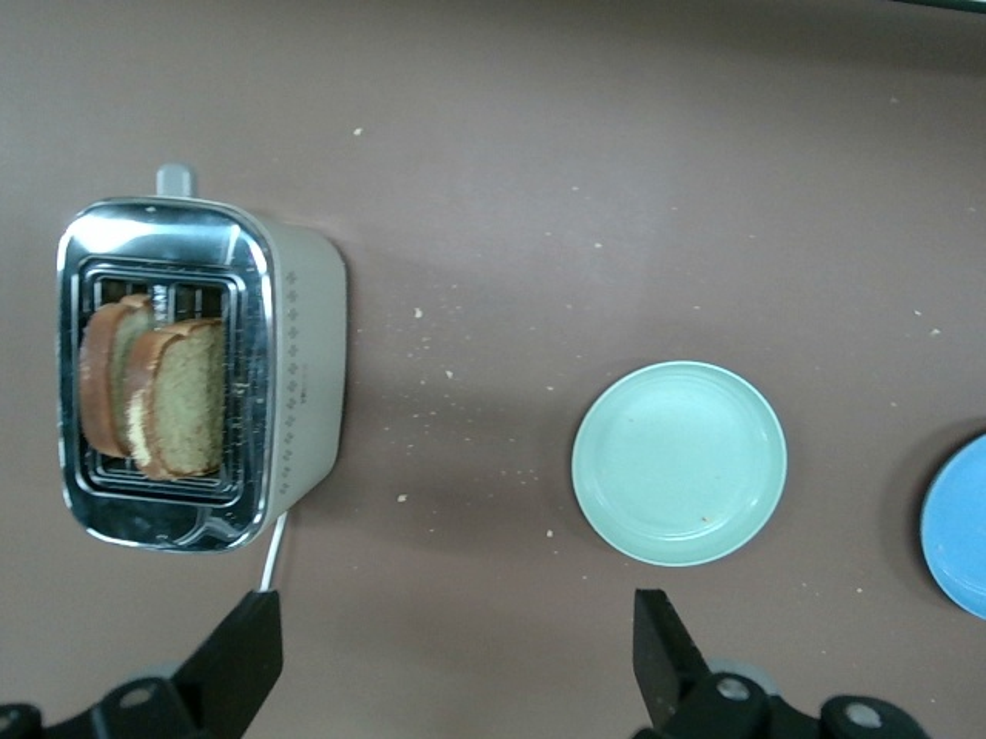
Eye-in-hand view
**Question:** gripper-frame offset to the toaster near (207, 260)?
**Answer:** Left by 18.3 cm, up by 11.8 cm and forward by 24.1 cm.

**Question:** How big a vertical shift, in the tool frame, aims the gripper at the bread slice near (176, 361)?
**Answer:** Up by 5.3 cm.

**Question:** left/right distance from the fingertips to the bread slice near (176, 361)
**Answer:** Left by 19.8 cm.

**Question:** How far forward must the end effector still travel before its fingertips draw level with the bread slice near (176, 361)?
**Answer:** Approximately 22.5 cm.

